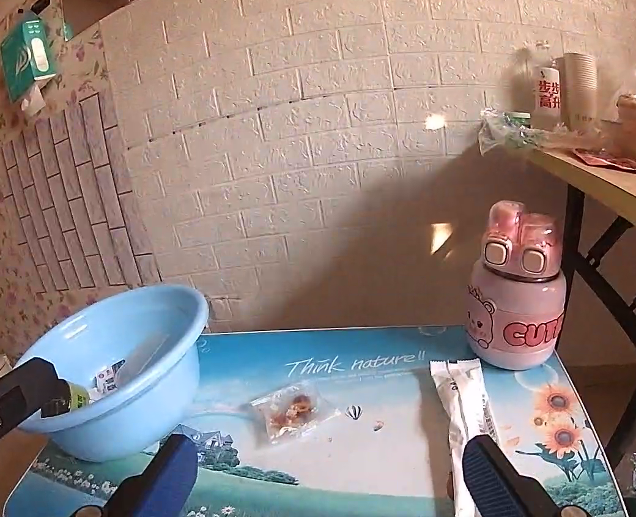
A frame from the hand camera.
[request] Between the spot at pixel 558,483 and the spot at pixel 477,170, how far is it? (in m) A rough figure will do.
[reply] 0.70
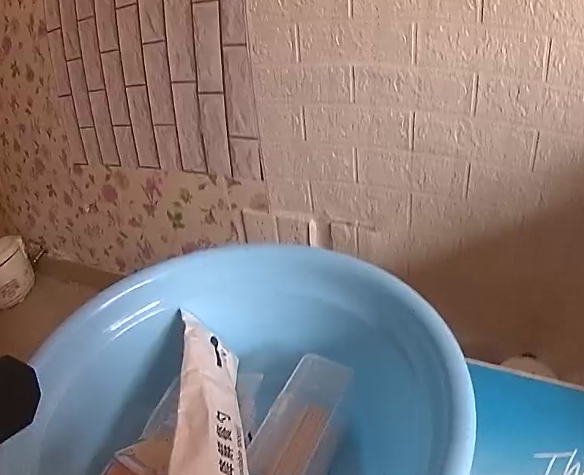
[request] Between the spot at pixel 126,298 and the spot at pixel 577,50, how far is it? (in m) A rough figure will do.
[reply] 0.63
